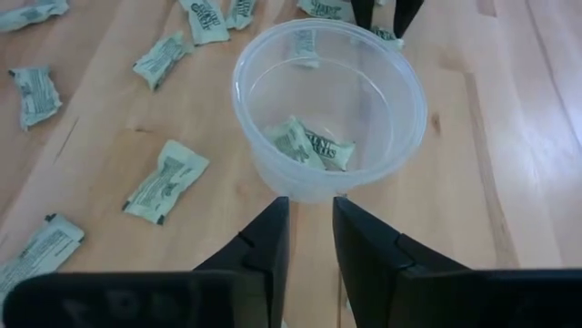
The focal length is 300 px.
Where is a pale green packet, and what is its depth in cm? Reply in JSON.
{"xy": [183, 164], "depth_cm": 21.5}
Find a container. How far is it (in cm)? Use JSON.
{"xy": [355, 95], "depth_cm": 20.9}
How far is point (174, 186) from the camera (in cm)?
20.9
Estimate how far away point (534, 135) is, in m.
0.275
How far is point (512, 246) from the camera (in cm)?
22.6
